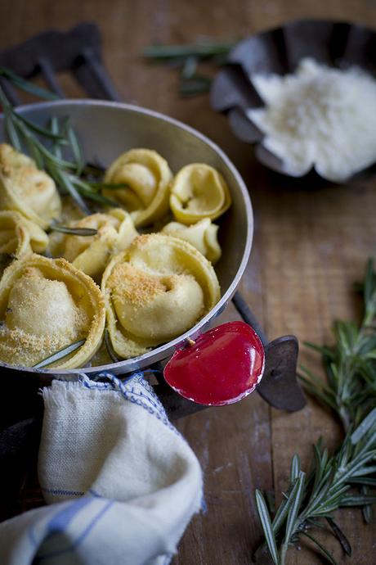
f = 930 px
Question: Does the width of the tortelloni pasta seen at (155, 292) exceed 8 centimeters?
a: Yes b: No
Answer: b

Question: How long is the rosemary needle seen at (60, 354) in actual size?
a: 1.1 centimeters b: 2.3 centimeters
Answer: b

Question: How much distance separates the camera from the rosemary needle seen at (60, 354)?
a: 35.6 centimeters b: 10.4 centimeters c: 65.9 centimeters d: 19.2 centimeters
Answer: a

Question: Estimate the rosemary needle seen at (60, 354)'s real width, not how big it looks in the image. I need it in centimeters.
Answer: 0.3 centimeters.

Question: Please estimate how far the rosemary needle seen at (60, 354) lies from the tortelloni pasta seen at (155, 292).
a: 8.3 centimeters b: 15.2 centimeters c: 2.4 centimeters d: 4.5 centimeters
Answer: d

